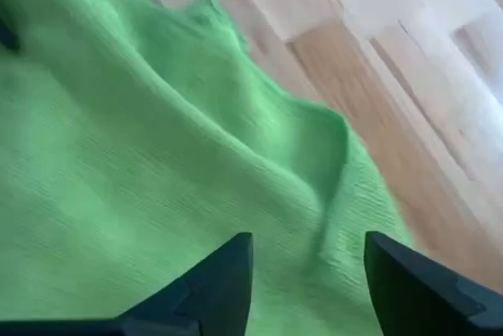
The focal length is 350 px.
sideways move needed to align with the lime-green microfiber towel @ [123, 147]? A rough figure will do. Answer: It comes to 9 centimetres to the left.
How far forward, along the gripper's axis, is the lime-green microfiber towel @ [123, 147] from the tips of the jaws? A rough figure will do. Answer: I'd say 7 centimetres.
